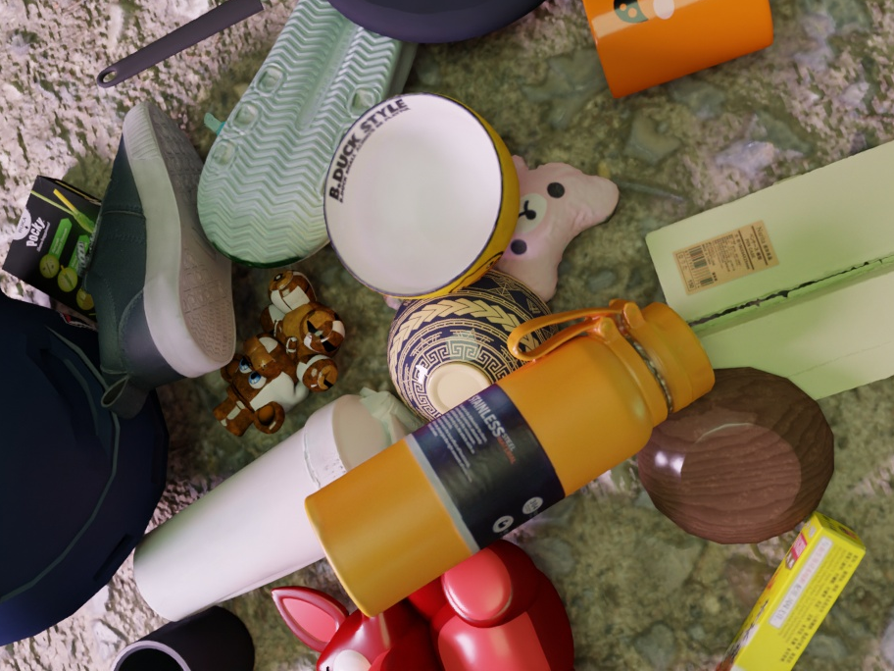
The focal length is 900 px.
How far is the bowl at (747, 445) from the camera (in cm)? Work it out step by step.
Opposite edges: (637, 456), (834, 456)
Actual span across the view ~ 11.8 cm
Span in the image = 834 - 637 = 197 px
Depth = focal length * actual span / span in the image = 900 * 11.8 / 197 = 53.9 cm
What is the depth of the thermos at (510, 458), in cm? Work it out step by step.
Opposite edges: (324, 551), (685, 321)
Actual span across the view ~ 23.9 cm
Span in the image = sqrt((685 - 324)**2 + (551 - 321)**2) = 428 px
Depth = focal length * actual span / span in the image = 900 * 23.9 / 428 = 50.3 cm
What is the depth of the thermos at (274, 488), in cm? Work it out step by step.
Opposite edges: (150, 608), (414, 415)
Actual span across the view ~ 22.3 cm
Span in the image = sqrt((414 - 150)**2 + (608 - 415)**2) = 327 px
Depth = focal length * actual span / span in the image = 900 * 22.3 / 327 = 61.4 cm
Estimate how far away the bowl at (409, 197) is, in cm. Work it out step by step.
Opposite edges: (418, 93), (418, 300)
Actual span across the view ~ 12.4 cm
Span in the image = 300 - 93 = 207 px
Depth = focal length * actual span / span in the image = 900 * 12.4 / 207 = 53.9 cm
